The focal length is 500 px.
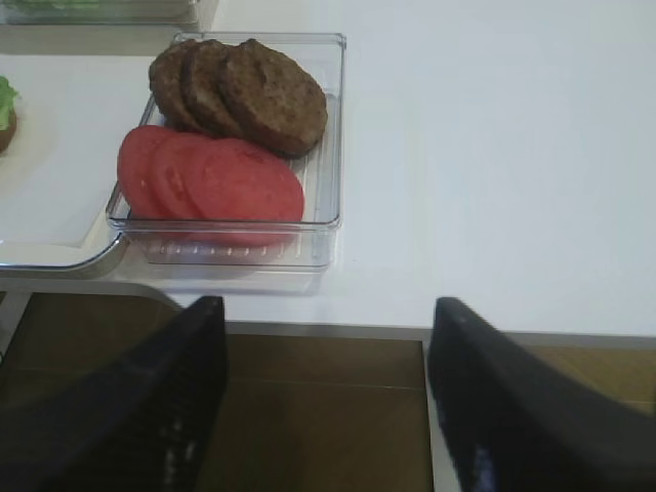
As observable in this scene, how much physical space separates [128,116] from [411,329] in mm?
282

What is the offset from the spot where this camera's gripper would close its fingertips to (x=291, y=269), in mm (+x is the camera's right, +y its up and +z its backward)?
(-25, 0, -198)

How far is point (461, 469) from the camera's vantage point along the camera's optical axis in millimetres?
103

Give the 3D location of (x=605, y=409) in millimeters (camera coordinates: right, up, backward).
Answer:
(38, -25, -70)

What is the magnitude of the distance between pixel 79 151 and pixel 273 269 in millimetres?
187

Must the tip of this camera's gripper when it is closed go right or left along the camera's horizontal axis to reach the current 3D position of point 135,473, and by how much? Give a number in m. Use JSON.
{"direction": "left", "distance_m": 0.027}

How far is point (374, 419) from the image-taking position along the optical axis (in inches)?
45.63

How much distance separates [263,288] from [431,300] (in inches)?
4.08

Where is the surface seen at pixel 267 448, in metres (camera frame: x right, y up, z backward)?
(-0.143, -0.488, -1.127)

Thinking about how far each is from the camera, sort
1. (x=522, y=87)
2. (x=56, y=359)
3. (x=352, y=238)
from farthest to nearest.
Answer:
(x=56, y=359)
(x=522, y=87)
(x=352, y=238)

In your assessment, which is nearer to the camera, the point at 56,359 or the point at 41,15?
the point at 41,15

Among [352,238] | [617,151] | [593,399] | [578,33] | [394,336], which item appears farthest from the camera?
[578,33]

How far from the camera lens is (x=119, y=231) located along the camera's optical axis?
0.287m

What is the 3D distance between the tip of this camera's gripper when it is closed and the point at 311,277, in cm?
19.5

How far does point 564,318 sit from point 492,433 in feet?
0.798

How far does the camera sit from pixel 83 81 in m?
0.435

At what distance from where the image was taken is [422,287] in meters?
0.313

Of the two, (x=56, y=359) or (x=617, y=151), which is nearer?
(x=617, y=151)

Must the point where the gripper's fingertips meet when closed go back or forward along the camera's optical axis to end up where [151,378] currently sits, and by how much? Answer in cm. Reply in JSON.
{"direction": "back", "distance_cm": 4.3}

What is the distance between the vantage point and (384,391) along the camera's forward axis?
1.200 meters

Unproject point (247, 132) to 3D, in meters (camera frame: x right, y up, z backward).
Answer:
(-0.057, 0.067, -0.345)

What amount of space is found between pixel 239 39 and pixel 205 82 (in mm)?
70

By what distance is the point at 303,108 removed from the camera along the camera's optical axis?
37.5cm

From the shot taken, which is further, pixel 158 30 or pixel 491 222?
pixel 158 30

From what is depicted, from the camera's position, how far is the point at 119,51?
0.456 metres

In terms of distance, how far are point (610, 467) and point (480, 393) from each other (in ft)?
0.132

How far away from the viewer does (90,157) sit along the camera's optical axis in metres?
0.380
